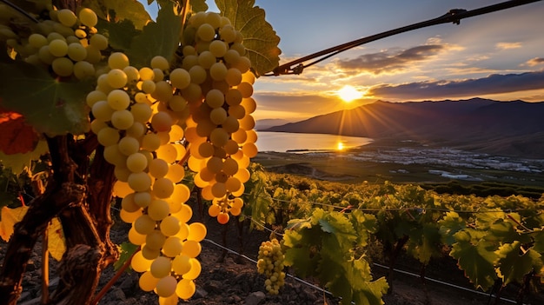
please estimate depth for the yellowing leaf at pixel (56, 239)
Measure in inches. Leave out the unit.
25.0

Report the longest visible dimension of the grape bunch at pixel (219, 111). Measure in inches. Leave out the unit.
8.9

